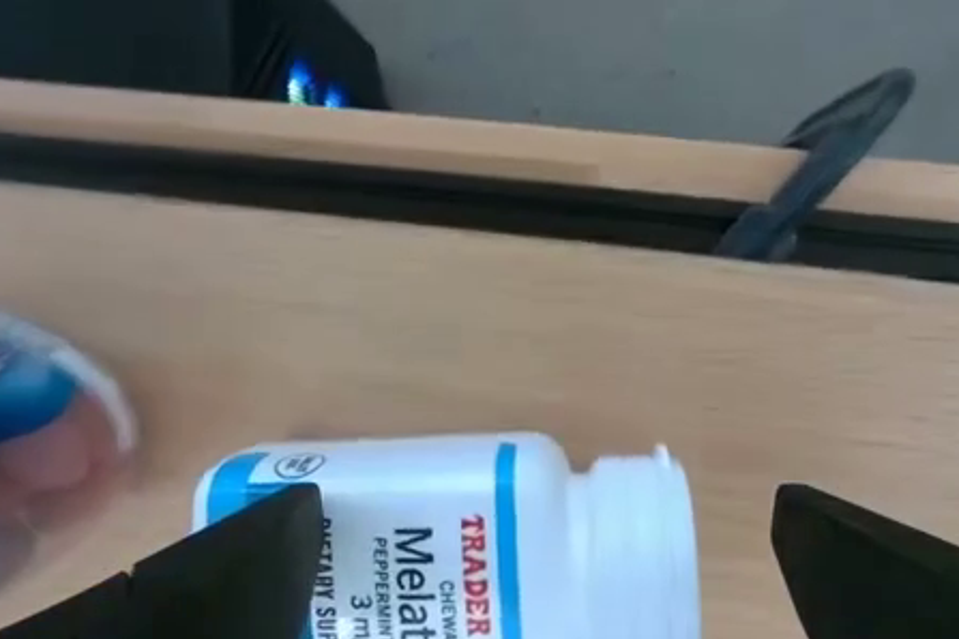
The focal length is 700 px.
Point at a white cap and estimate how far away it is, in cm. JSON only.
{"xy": [636, 494], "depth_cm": 11.7}
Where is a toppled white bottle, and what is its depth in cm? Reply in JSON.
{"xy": [507, 586], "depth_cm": 11.3}
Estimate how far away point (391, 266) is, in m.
0.143
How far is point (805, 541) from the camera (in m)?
0.097
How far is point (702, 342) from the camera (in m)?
0.139
